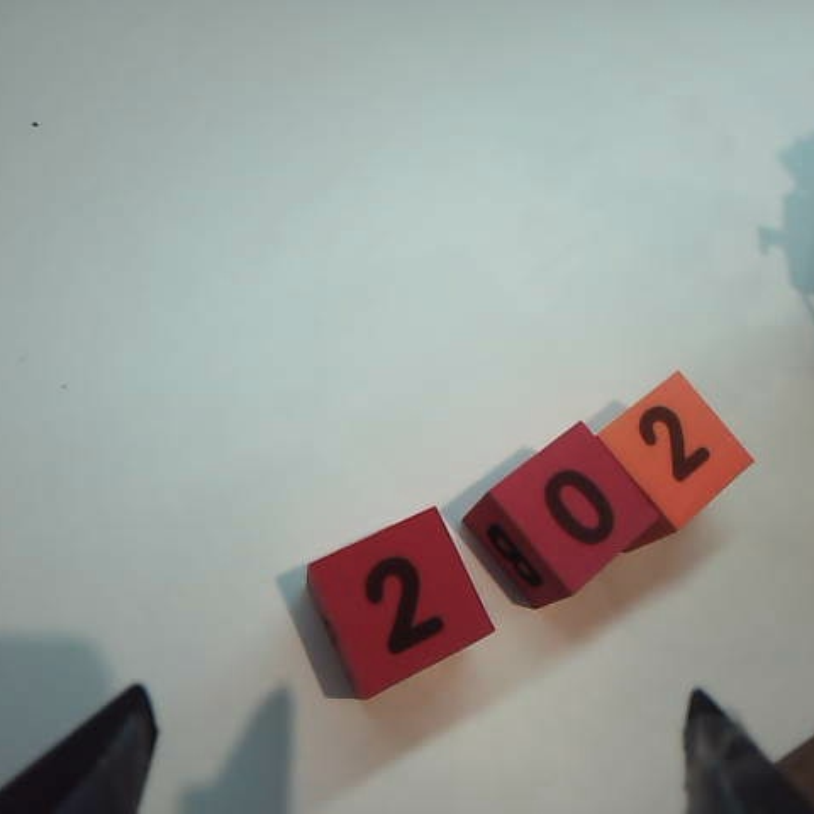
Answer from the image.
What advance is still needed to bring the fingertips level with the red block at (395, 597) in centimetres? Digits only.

14.0

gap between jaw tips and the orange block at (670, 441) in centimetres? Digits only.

23.5

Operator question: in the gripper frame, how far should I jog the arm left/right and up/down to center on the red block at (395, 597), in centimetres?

left: 2.6; down: 11.0

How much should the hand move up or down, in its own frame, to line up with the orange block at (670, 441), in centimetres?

down: 8.4

